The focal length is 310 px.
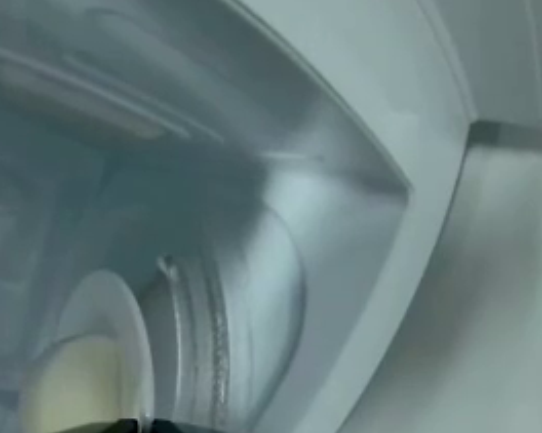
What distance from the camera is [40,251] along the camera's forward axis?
242 millimetres

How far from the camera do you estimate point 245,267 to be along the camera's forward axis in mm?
120

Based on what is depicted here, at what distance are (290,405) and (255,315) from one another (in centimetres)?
3.4

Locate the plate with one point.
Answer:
(118, 337)

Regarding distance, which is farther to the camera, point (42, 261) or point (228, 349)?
point (42, 261)

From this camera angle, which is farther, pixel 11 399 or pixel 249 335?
pixel 11 399

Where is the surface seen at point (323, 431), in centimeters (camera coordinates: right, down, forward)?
(2.2, 7.0, 9.4)

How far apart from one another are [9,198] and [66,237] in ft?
0.226

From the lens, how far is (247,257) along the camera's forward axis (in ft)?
0.398

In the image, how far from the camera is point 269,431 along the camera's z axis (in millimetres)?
89

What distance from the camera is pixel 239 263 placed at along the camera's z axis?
122 millimetres

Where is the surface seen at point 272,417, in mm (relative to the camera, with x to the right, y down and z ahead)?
(4, 64, 91)

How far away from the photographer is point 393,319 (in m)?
0.102

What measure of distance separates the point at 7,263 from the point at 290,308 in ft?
0.913

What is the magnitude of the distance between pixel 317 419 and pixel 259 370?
0.082 ft

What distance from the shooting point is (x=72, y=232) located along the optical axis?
26.3 centimetres

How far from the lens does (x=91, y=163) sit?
0.874 feet
